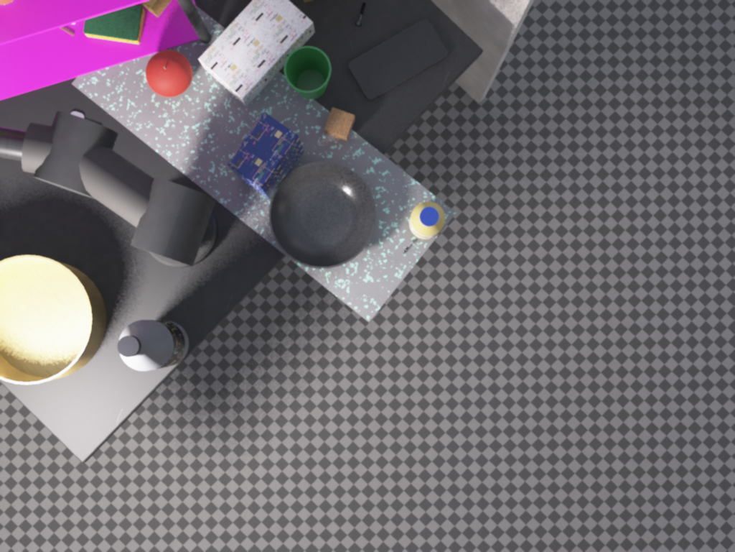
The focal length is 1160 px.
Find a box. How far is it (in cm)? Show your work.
Pixel: (266, 155)
Edges: (247, 183), (286, 128)
Size in pixels = sqrt((286 - 247)^2 + (183 - 128)^2) = 67 px
True size: about 10.4 cm
Distance from the camera = focal length * true size / size in pixels = 1160 * 10.4 / 67 = 180.1 cm
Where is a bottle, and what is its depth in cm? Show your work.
Pixel: (427, 220)
Edges: (412, 212), (441, 227)
Size in pixels = sqrt((441 - 412)^2 + (227 - 212)^2) = 33 px
True size: about 5.2 cm
Distance from the camera = focal length * true size / size in pixels = 1160 * 5.2 / 33 = 182.8 cm
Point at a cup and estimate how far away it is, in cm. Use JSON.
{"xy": [308, 71], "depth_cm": 192.5}
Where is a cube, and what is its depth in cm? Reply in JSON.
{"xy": [339, 123], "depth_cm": 188.6}
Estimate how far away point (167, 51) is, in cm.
187.5
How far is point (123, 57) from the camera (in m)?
1.923
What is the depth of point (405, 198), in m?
1.919
